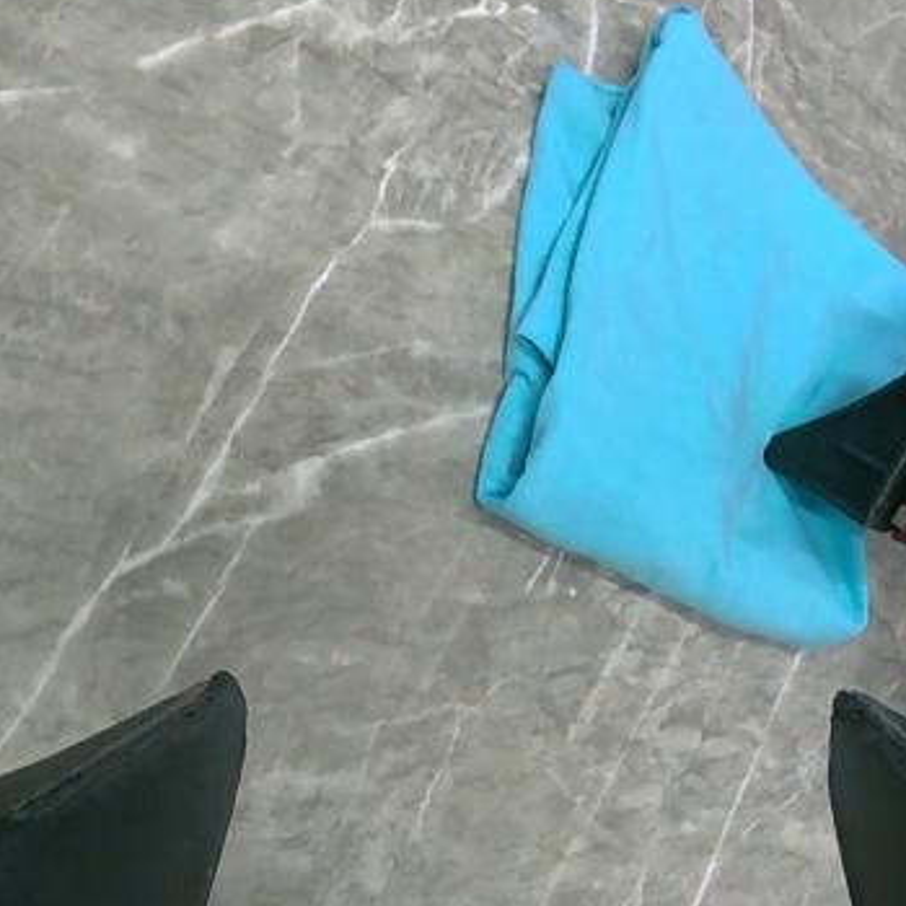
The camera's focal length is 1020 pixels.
How long is a straight line from the fingertips to the teal cloth at (700,298)? -> 0.316 m
